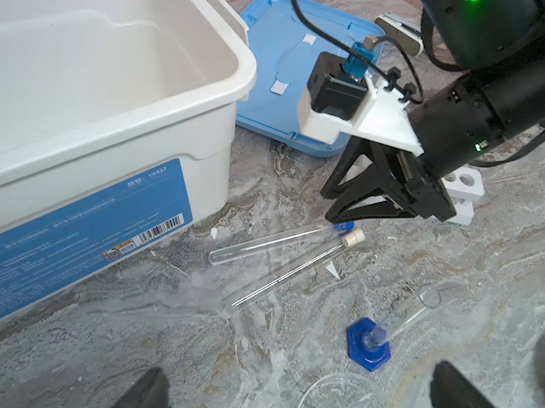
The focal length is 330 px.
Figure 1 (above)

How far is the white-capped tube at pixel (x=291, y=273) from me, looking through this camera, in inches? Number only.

13.4

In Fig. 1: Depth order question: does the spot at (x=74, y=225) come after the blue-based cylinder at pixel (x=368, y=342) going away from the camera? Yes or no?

No.

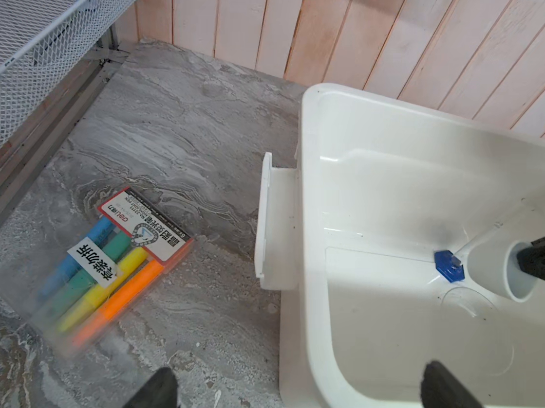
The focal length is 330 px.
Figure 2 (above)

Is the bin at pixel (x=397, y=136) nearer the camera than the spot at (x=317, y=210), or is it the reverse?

spot at (x=317, y=210)

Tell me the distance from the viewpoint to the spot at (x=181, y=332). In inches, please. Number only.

12.2

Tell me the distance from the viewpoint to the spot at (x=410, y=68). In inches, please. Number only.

20.5

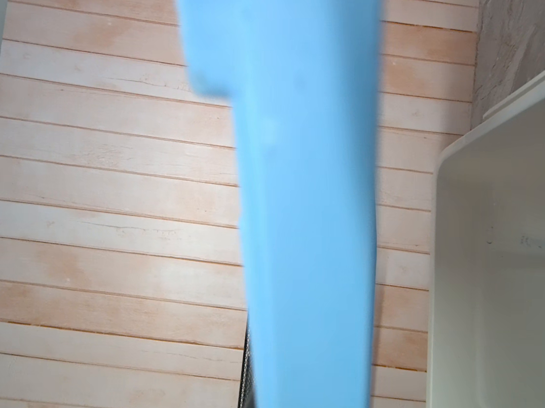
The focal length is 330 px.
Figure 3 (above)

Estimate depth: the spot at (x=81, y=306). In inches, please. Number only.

25.2

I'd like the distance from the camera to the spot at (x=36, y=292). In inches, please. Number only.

25.4

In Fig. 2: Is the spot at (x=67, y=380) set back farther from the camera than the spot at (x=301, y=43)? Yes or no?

No.

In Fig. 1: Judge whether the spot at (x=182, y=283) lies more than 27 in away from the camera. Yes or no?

No.

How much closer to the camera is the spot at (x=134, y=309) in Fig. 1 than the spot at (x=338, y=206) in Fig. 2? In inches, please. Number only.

2.3

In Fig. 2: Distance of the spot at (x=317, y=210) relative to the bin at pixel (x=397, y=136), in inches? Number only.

6.1

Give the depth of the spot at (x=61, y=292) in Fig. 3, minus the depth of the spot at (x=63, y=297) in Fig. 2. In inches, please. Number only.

13.9

